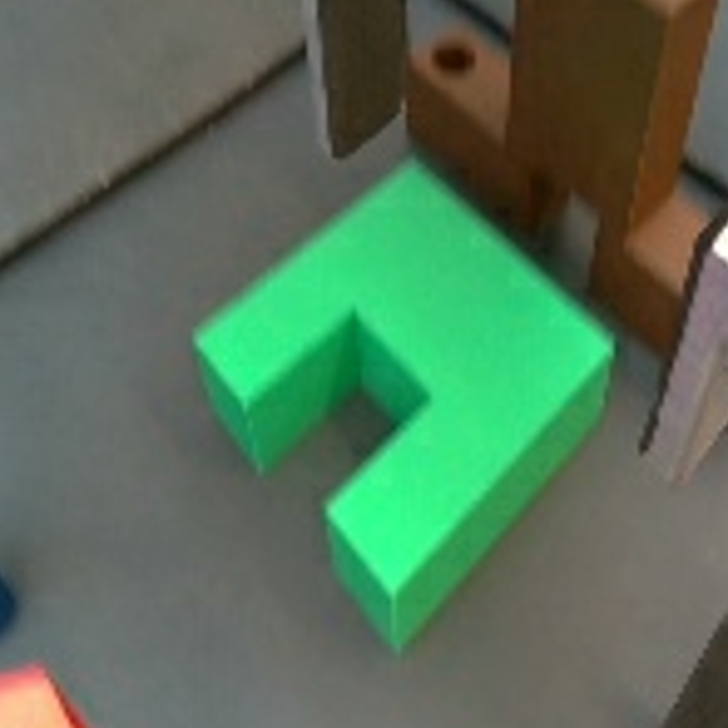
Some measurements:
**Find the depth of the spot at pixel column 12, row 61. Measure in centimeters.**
Looks like 32.6 cm.

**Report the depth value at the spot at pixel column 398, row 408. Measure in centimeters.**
Maybe 27.4 cm.

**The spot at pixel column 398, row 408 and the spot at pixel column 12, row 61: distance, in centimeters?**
Around 18.8 cm, point to point.

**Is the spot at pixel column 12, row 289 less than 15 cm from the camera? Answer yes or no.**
no

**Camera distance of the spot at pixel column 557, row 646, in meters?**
The camera is 0.233 m from the spot at pixel column 557, row 646.

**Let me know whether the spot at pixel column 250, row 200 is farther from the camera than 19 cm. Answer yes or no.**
yes

